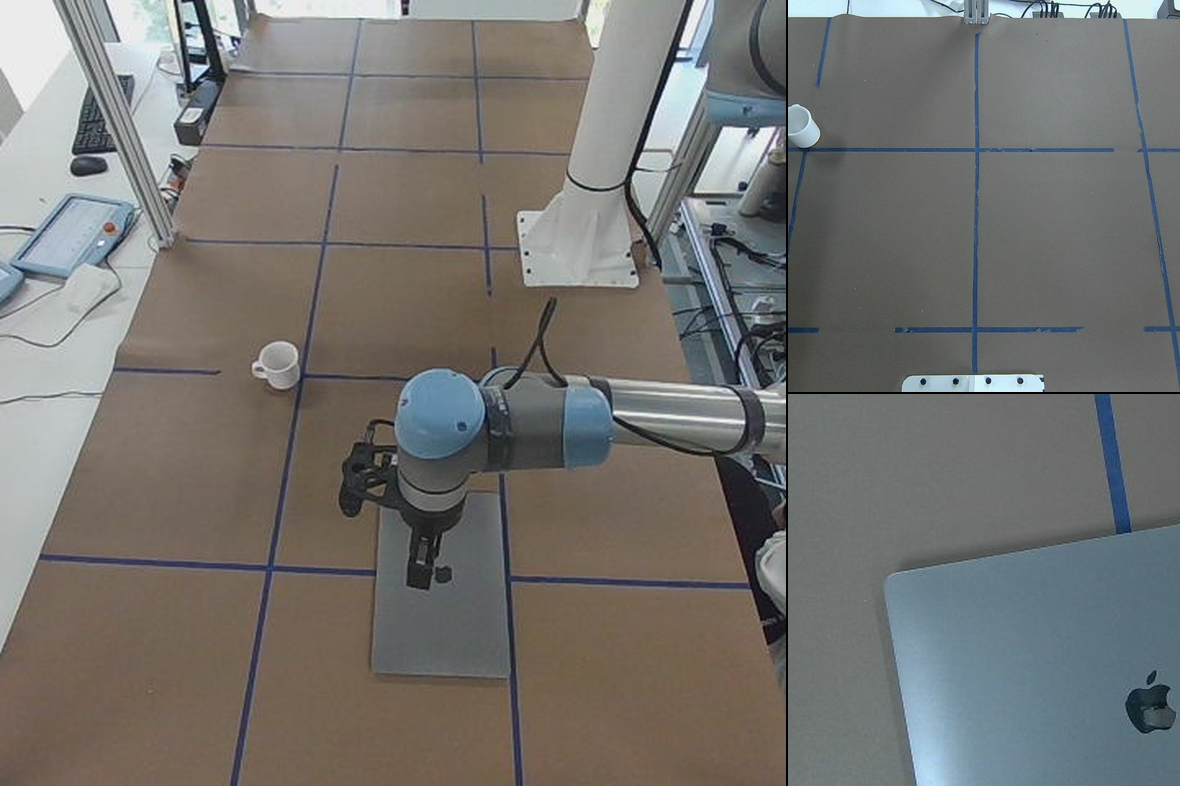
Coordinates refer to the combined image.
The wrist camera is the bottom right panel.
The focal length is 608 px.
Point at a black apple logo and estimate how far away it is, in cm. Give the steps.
Position in the image: (1151, 702)
Endpoints: (1137, 689), (1169, 727)
Size in pixels = √((1169 − 1137)² + (727 − 689)²) = 50 px
True size ≈ 3.2 cm
Depth = focal length × true size / size in pixels = 608 × 3.2 / 50 = 38.9 cm
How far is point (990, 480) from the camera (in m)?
0.397
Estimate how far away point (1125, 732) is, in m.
0.390
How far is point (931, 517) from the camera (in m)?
0.399
